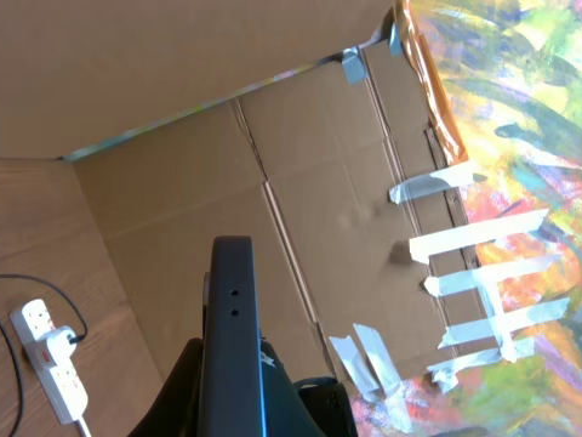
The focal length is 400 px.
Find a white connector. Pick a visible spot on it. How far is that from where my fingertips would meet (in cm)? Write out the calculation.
Where the fingertips would meet: pixel (232, 358), depth ~ 9.5 cm
White connector: pixel (47, 346), depth ~ 60.3 cm
Forward = object depth - fingertip depth = 60.3 - 9.5 = 50.8 cm
Right of the fingertips ~ -28.9 cm
Down from the fingertips ~ 16.3 cm
Total distance = sqrt(forward**2 + right**2 + down**2) = sqrt(50.8**2 + (-28.9)**2 + 16.3**2) = 60.7 cm
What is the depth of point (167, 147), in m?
0.963
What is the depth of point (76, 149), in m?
0.886
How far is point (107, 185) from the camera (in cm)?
99.2
